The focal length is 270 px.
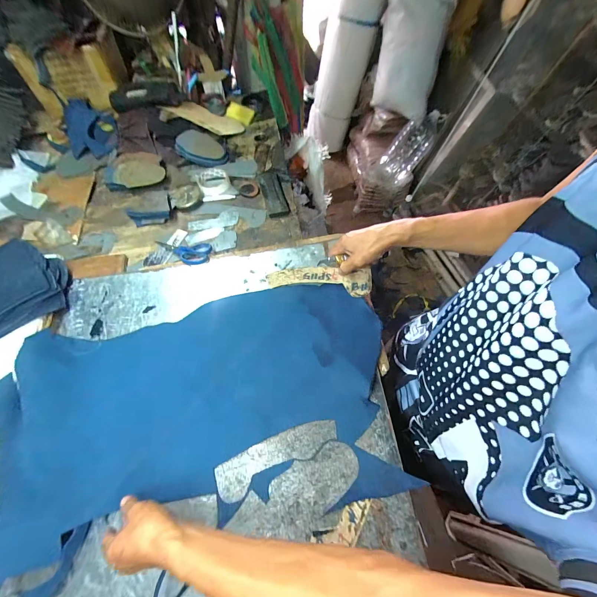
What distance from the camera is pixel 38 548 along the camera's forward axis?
1.238 ft

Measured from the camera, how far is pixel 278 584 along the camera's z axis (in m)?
0.229

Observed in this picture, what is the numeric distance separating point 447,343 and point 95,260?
0.753 metres

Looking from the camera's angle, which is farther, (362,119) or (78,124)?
(362,119)

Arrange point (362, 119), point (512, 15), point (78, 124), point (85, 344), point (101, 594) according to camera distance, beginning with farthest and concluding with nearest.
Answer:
point (362, 119)
point (512, 15)
point (78, 124)
point (85, 344)
point (101, 594)

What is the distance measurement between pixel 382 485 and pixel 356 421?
0.096 m

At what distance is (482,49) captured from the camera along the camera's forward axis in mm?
1329

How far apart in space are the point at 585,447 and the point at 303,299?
41.9 centimetres

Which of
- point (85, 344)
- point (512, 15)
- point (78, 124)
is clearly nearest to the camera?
point (85, 344)

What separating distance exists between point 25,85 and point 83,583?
1207 mm

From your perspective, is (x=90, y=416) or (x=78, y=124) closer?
(x=90, y=416)

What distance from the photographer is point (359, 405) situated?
46.2cm

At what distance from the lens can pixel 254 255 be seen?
0.606 meters

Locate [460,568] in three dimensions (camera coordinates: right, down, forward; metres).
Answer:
(0.616, 1.023, 1.022)

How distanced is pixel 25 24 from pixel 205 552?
125.2cm

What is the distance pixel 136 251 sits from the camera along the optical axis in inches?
26.29

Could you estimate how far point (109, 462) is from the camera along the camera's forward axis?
0.437 metres

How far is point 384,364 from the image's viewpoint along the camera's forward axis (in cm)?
49.4

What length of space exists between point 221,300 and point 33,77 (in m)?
0.913

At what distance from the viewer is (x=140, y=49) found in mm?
947

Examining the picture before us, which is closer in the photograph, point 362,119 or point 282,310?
point 282,310

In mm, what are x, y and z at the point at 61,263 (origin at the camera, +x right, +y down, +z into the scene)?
(-533, -79, 605)

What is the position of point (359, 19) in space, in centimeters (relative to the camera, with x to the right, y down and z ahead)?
(32.8, -149.5, 144.5)
